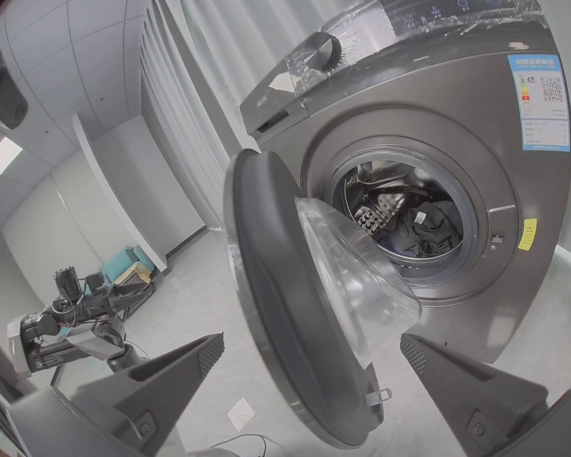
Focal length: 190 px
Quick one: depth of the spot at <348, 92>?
approx. 9.5 inches
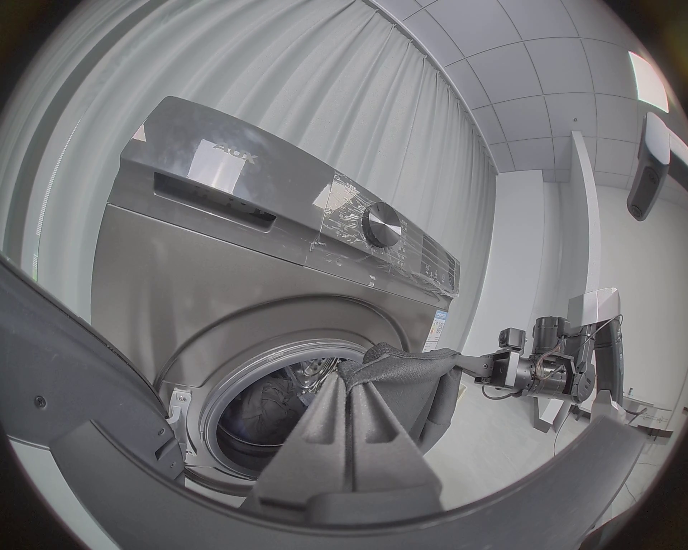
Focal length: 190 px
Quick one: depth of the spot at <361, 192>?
approx. 8.9 inches
